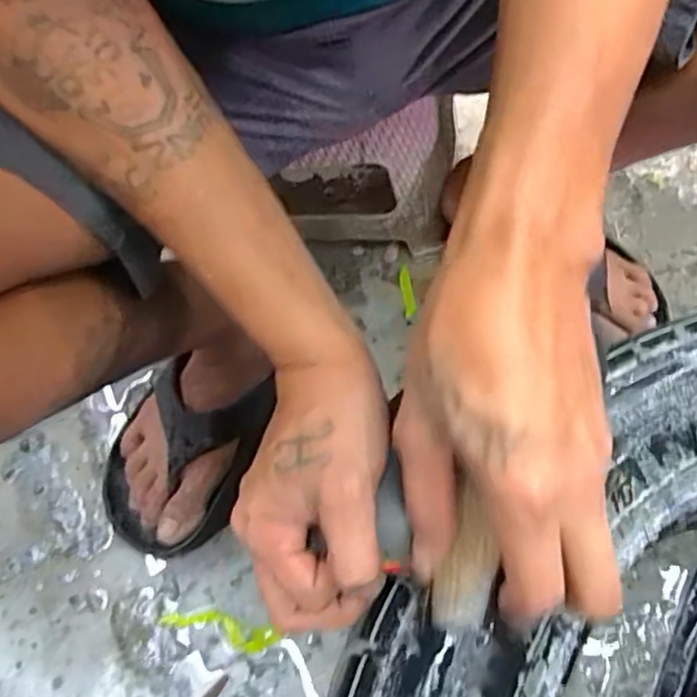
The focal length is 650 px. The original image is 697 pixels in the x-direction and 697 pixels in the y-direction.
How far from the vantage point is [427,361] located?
0.23 m

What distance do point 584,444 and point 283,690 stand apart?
390 millimetres

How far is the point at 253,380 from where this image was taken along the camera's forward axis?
53.8 centimetres

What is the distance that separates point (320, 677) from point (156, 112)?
1.340 feet

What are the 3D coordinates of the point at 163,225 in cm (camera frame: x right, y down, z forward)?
(-7.6, -5.1, 29.7)

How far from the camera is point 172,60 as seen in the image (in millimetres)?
294

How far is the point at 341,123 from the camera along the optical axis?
1.400 ft

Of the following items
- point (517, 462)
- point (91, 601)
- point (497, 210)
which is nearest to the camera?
point (517, 462)

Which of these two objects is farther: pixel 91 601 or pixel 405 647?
pixel 91 601

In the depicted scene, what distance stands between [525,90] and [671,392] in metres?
0.19

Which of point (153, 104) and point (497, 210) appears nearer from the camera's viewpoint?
point (497, 210)

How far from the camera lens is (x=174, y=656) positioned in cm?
51.8

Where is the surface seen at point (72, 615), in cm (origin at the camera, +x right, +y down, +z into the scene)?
(-21.5, 21.5, 54.2)

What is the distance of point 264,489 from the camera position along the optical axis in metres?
0.28

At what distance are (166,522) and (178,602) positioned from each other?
0.221 feet

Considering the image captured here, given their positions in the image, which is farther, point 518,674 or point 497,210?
point 518,674

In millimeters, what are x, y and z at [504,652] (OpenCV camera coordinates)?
(73, 142, 283)

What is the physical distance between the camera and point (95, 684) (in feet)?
1.69

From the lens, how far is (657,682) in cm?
44.7

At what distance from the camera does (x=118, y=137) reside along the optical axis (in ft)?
0.93

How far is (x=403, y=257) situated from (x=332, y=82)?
27.1 cm

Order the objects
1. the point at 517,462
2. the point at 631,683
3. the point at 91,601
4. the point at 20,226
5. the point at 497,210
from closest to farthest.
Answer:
1. the point at 517,462
2. the point at 497,210
3. the point at 20,226
4. the point at 631,683
5. the point at 91,601

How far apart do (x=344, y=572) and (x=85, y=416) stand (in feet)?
1.35
